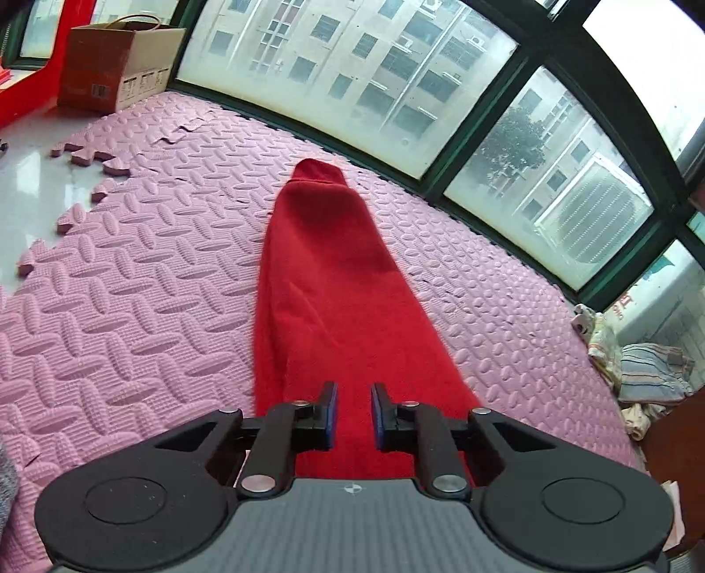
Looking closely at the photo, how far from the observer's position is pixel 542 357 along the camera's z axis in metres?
0.433

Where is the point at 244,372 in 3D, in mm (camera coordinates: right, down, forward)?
(-70, 39, 199)

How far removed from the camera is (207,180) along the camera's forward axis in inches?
12.33

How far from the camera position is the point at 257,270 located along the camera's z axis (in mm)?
264

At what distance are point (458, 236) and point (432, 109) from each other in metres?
0.255

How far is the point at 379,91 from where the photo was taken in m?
0.510

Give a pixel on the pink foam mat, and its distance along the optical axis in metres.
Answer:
(132,286), 0.191 metres

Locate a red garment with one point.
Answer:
[326, 273]

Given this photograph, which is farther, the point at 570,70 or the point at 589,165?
the point at 589,165

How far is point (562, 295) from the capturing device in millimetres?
735

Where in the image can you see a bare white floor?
[26, 184]

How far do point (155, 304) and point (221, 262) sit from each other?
72 mm

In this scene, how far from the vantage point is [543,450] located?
64 millimetres

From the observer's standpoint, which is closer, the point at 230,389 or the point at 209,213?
the point at 230,389

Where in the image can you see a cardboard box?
[118, 66]

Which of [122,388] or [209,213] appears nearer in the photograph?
[122,388]

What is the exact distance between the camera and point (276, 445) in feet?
0.244

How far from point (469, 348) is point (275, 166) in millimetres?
335

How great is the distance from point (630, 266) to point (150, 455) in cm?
106.0

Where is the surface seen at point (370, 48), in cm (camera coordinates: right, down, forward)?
(2.9, -47.0, 44.9)

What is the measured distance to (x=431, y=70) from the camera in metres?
0.473
